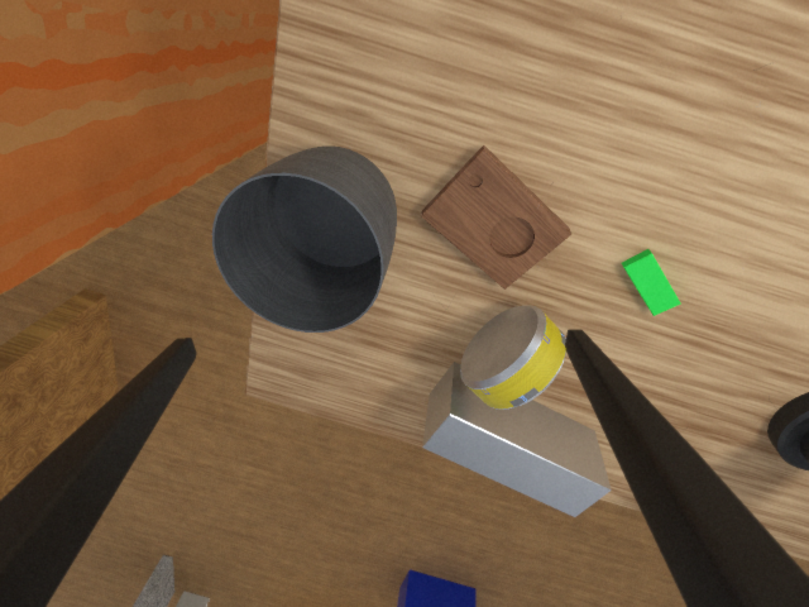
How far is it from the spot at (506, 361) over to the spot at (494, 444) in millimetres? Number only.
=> 92
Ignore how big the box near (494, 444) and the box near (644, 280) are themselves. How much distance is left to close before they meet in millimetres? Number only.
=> 135
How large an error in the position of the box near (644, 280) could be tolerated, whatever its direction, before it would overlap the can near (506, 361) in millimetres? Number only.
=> 66
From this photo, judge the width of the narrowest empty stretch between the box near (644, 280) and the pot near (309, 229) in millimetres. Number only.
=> 178
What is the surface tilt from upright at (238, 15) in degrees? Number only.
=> 0
